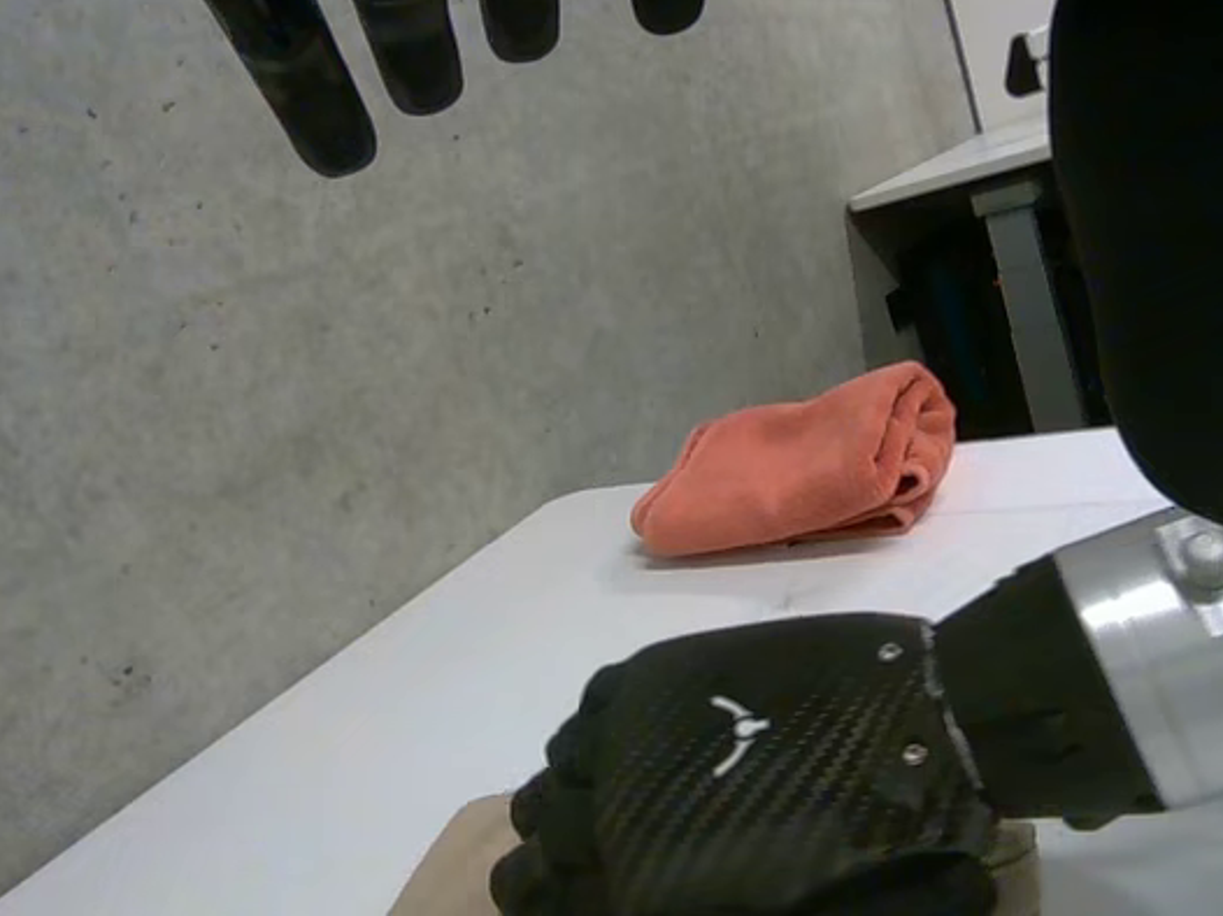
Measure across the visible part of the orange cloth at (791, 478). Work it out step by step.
Actual span ≈ 24.7 cm
Endpoints: (633, 527), (956, 428)
Span in the image = sqrt((956 - 633)^2 + (527 - 428)^2) = 338 px
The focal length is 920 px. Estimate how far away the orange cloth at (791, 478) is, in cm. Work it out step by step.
Depth = focal length * actual span / span in the image = 920 * 24.7 / 338 = 67.2 cm
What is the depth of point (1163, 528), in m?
0.21
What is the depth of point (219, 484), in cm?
67.9
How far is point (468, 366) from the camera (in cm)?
90.2
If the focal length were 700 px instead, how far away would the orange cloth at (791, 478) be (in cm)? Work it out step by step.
Depth = focal length * actual span / span in the image = 700 * 24.7 / 338 = 51.2 cm
